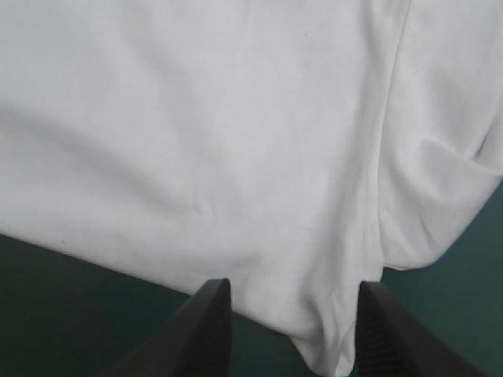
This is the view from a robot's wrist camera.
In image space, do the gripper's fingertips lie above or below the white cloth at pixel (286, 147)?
below
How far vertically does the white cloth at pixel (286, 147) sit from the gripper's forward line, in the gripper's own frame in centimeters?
0.8 up
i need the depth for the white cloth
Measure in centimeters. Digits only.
25.8
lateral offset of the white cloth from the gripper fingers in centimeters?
0.3 left
